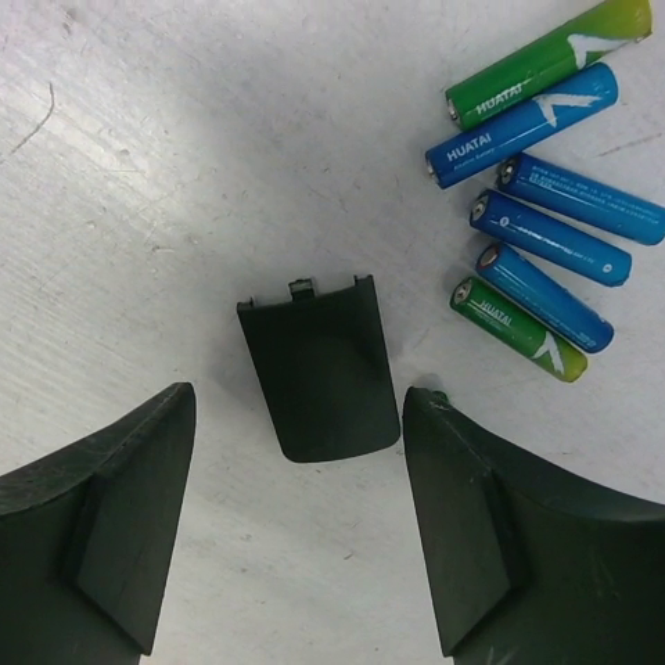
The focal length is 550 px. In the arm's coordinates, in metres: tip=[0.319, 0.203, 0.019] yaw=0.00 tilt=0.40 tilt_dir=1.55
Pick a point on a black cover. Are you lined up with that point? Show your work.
Black cover: at (317, 349)
Spot straight below the gripper: (296, 381)
Gap right in the picture: about 0.006 m
Gap up in the picture: about 0.010 m
Picture right, in the arm's axes = (cos(yaw), sin(yaw)) = (cos(0.00), sin(0.00)) = (1.000, 0.000)
Picture up, in the arm's axes = (-sin(yaw), cos(yaw)) = (0.000, 1.000)
Move = gap right * picture right + gap up * picture up = 0.006 * (1.000, 0.000) + 0.010 * (0.000, 1.000) = (0.006, 0.010) m
Target = tip + move = (0.319, 0.203) + (0.006, 0.010) = (0.325, 0.213) m
Length of the move = sqrt(0.006^2 + 0.010^2) = 0.012 m
Lined up (within 0.02 m)? 0.012 < 0.02, so yes
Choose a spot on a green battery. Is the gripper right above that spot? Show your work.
Green battery: at (617, 24)
Spot straight below the gripper: (296, 381)
Gap right in the picture: about 0.068 m
Gap up in the picture: about 0.090 m
Picture right, in the arm's axes = (cos(yaw), sin(yaw)) = (cos(0.00), sin(0.00)) = (1.000, 0.000)
Picture up, in the arm's axes = (-sin(yaw), cos(yaw)) = (0.000, 1.000)
Move = gap right * picture right + gap up * picture up = 0.068 * (1.000, 0.000) + 0.090 * (0.000, 1.000) = (0.068, 0.090) m
Target = tip + move = (0.319, 0.203) + (0.068, 0.090) = (0.387, 0.293) m
Length of the move = sqrt(0.068^2 + 0.090^2) = 0.113 m
Lined up (within 0.02 m)? 0.113 >= 0.02, so no
